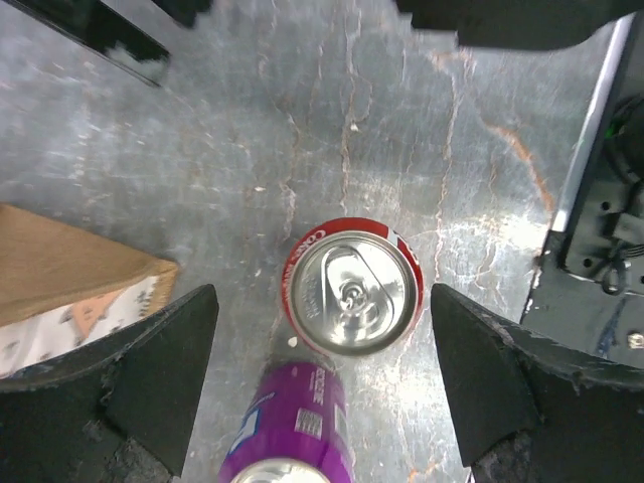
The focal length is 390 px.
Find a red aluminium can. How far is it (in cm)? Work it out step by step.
Location: (352, 277)
Edges: (282, 286), (423, 286)
Size in pixels = 423 − 282 = 141 px
Real size ≈ 6.1 cm
Depth = focal length × real size / size in pixels = 390 × 6.1 / 141 = 16.9 cm
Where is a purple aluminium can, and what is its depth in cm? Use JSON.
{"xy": [292, 440], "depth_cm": 17.7}
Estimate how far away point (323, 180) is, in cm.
27.7
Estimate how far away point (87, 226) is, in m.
0.28
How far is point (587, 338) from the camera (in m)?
0.27
